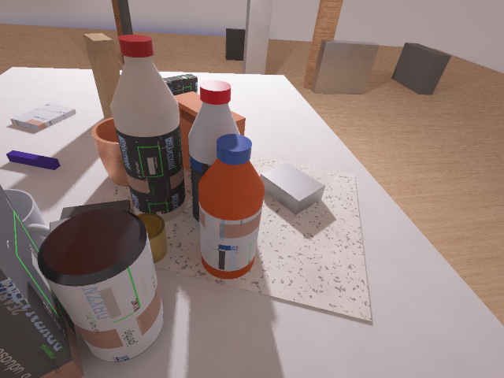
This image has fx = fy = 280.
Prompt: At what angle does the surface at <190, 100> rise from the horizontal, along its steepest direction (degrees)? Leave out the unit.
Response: 0

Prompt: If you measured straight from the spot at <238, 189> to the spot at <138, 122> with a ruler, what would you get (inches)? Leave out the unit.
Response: 4.9

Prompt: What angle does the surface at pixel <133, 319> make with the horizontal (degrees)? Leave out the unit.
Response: 90

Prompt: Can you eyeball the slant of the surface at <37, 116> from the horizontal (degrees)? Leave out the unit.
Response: 0

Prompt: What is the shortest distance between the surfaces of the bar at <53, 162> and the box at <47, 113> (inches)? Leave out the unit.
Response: 3.5

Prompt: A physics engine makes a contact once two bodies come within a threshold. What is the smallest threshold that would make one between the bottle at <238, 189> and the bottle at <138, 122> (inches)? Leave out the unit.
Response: 2.4

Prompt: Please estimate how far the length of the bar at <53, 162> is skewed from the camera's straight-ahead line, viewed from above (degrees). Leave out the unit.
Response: 83

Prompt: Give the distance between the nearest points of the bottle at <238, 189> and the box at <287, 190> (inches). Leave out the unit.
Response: 3.4

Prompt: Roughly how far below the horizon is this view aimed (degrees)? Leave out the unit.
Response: 38

